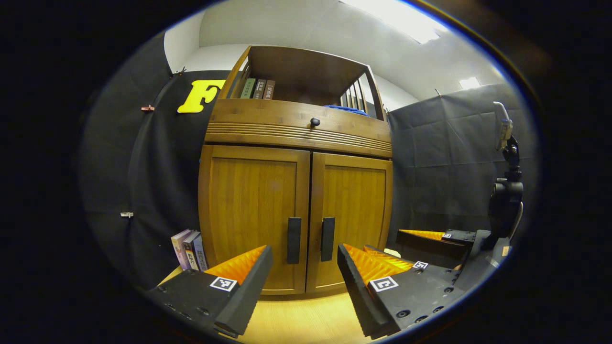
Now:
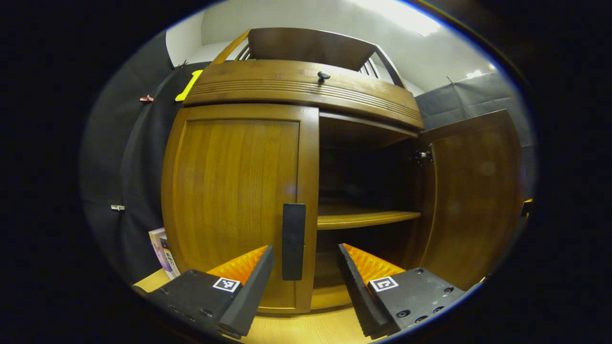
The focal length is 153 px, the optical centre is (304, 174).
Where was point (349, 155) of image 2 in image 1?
hidden
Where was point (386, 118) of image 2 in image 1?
[360, 153]
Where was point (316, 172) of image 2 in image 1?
[307, 197]
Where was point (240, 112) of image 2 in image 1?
[255, 154]
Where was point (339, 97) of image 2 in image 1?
[325, 140]
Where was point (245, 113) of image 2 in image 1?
[259, 156]
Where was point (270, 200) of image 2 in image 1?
[279, 215]
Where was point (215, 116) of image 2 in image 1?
[236, 157]
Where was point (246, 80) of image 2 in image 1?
[255, 124]
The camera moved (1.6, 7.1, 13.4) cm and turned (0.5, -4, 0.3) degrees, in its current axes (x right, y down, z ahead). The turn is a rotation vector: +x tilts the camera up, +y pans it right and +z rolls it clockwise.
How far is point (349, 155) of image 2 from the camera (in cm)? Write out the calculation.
Same point in image 1: hidden, so can't triangulate
Depth ≈ 62.5 cm
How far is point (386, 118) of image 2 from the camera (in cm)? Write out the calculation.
Same point in image 1: (360, 153)
Lens distortion: too large to triangulate
Depth ≈ 26.9 cm
